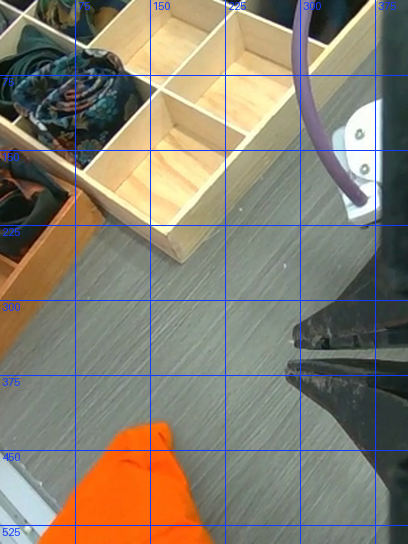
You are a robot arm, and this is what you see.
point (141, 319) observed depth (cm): 49.4
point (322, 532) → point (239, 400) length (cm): 11.6
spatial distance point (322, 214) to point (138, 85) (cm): 21.7
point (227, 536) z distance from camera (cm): 38.9
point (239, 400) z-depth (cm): 43.5
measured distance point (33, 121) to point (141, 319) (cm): 19.8
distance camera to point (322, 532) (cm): 37.3
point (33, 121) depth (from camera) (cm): 52.5
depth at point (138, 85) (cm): 56.5
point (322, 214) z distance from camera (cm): 49.3
